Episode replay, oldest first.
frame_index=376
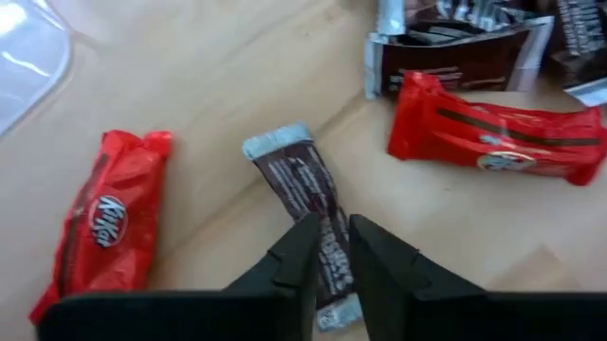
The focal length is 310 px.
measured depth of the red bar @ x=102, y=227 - 129 millimetres
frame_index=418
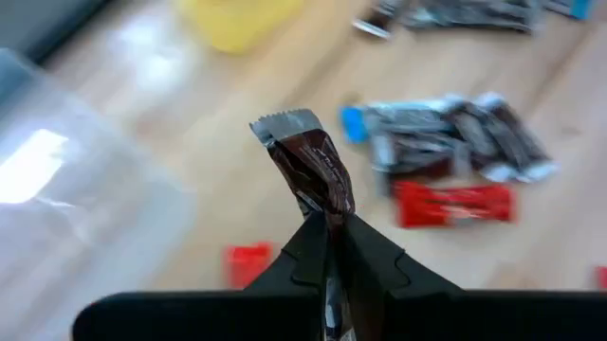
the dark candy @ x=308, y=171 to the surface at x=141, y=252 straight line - 218 millimetres
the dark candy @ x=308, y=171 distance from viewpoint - 102 millimetres
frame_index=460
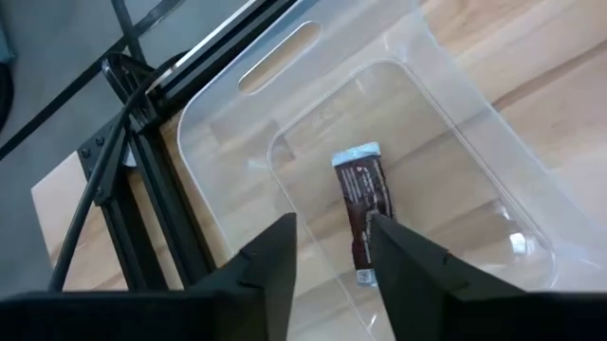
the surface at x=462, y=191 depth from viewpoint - 188 millimetres
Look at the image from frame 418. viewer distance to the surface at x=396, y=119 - 251 millimetres
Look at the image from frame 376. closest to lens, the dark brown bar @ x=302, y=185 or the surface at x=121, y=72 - the dark brown bar @ x=302, y=185
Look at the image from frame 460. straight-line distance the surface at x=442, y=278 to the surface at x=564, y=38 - 193 millimetres
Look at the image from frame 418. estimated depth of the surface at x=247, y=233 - 252 millimetres
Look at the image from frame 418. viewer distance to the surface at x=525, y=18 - 270 millimetres
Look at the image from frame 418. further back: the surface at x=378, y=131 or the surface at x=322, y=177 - the surface at x=378, y=131
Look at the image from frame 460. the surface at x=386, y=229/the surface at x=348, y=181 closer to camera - the surface at x=386, y=229
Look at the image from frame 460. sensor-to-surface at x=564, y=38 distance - 175 millimetres
